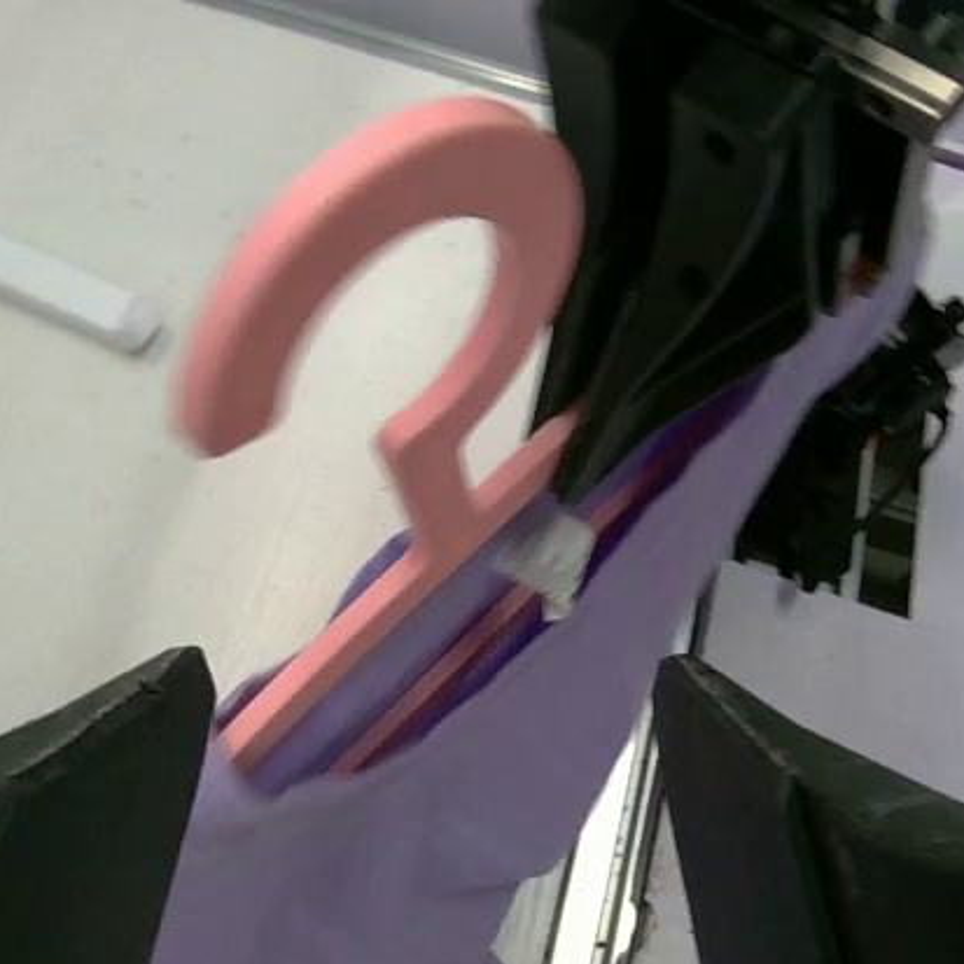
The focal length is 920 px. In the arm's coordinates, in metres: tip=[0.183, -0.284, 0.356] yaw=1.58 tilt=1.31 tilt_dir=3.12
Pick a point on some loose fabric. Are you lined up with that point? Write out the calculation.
Loose fabric: at (409, 934)
Where the gripper would land if lowered vertically: (371, 878)
Gap right in the image: about 0.013 m
Gap up in the image: about -0.030 m
Image right, in the arm's axes = (cos(yaw), sin(yaw)) = (cos(1.58), sin(1.58)) = (-0.009, 1.000)
Image up, in the arm's axes = (-sin(yaw), cos(yaw)) = (-1.000, -0.009)
Move = gap right * image right + gap up * image up = 0.013 * (-0.009, 1.000) + (-0.030) * (-1.000, -0.009) = (0.030, 0.013) m
New position = tip + move = (0.183, -0.284) + (0.030, 0.013) = (0.213, -0.271) m
Distance to move = sqrt(0.030^2 + 0.013^2) = 0.033 m
Lined up (within 0.02 m)? 0.033 >= 0.02, so no
